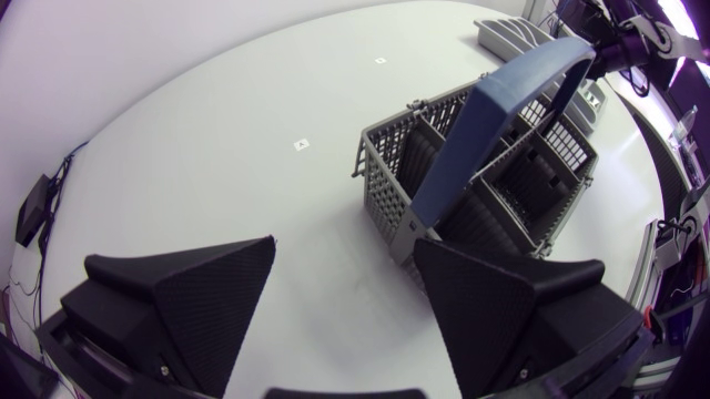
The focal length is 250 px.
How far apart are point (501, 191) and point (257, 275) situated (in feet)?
0.90

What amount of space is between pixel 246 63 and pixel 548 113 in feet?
1.69

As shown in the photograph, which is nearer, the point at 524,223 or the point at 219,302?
the point at 219,302

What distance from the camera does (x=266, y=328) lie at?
21.3 cm

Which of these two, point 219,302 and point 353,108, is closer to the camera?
point 219,302

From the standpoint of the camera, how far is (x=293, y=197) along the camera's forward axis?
0.29 metres

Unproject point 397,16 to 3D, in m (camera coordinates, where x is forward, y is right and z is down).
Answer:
(0.542, 0.138, -0.428)

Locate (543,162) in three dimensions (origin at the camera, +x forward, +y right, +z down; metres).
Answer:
(0.191, 0.196, -0.018)

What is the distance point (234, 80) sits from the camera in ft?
1.38

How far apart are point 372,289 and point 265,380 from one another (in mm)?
148

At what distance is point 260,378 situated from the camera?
0.18 meters

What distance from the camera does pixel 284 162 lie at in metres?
0.31

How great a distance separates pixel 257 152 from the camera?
0.32 m

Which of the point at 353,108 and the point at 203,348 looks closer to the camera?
the point at 203,348

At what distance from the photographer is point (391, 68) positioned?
0.41 m

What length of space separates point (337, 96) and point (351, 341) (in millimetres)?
330

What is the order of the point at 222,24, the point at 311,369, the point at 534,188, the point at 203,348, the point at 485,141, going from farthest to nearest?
the point at 222,24
the point at 534,188
the point at 311,369
the point at 485,141
the point at 203,348

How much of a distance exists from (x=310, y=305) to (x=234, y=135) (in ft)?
0.85

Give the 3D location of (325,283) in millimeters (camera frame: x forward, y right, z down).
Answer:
(237, -19, 103)

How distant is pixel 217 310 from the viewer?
0.198ft

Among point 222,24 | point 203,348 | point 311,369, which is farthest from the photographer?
point 222,24

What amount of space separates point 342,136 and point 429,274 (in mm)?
260

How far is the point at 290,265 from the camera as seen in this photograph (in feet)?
0.81
